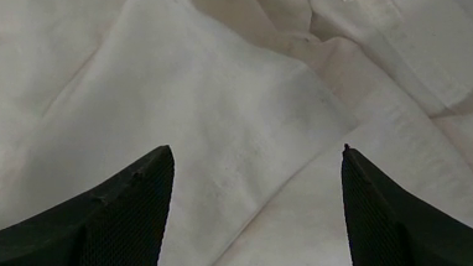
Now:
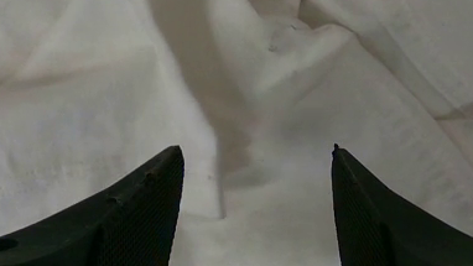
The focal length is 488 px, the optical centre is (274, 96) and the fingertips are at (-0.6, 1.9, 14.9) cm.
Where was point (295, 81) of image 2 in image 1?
[309, 87]
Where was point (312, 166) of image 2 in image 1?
[322, 161]
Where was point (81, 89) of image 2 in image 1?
[120, 95]
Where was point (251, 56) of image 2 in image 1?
[270, 64]
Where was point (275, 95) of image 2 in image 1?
[291, 98]
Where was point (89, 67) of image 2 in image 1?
[127, 76]
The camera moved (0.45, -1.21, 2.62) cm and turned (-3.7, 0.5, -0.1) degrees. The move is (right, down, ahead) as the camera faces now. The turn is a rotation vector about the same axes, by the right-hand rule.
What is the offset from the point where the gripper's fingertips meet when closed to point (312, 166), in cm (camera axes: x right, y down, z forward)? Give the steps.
Match in image 1: (322, 161)
Lens distortion: small
With the camera's turn undone = (322, 161) rotated by (3.7, -0.5, 0.1) degrees = (317, 129)
Disparity in y = 129 − 166 = -37 px
Pixels from centre = 129 − 96 = 33 px
Depth = (focal length × move down − pixels from centre × move ahead) / disparity = (488 × (-1.21) − 33 × 2.62) / (-37) = (-590.48 − 86.46) / (-37) = -676.94 / (-37) = 18.3 cm
Right of the camera = (x − centre x) × depth / focal length = (312 − 274) × 18.3 / 488 = 1.4 cm
Down from the camera = (y − centre y) × depth / focal length = (166 − 96) × 18.3 / 488 = 2.6 cm
Offset = (right, down, depth) − fingertips = (1.4, 2.6, 18.3) − (-0.6, 1.9, 14.9) = (2.0, 0.7, 3.4) cm
Between the fingers? no
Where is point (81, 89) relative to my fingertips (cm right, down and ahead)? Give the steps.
Match in image 1: (120, 95)
Lens distortion: small
With the camera's turn undone = (120, 95) rotated by (3.7, -0.5, 0.1) degrees = (115, 63)
Disparity in x = 115 − 81 = 34 px
Pixels from centre = 115 − 274 = -159 px
Depth = (focal length × move right − pixels from centre × move ahead) / disparity = (488 × 0.45 − (-159) × 2.62) / 34 = (219.6 − (-416.58)) / 34 = 636.18 / 34 = 18.7 cm
Right of the camera = (x − centre x) × depth / focal length = (81 − 274) × 18.7 / 488 = -7.4 cm
Down from the camera = (y − centre y) × depth / focal length = (89 − 96) × 18.7 / 488 = -0.3 cm
Offset = (right, down, depth) − fingertips = (-7.4, -0.3, 18.7) − (-0.6, 1.9, 14.9) = (-6.8, -2.2, 3.8) cm
Between the fingers? no
